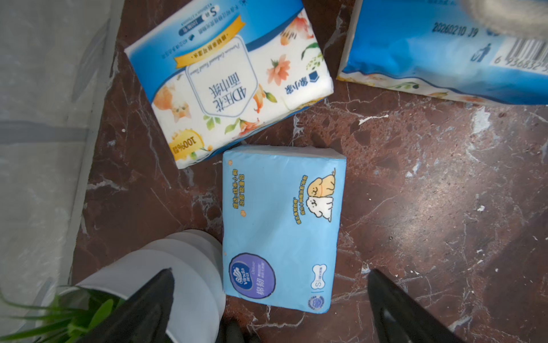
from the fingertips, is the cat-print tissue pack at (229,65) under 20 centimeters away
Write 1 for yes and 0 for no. 1
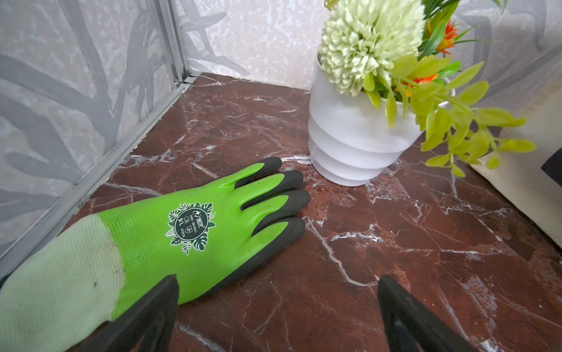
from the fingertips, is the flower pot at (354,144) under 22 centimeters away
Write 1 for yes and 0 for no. 1
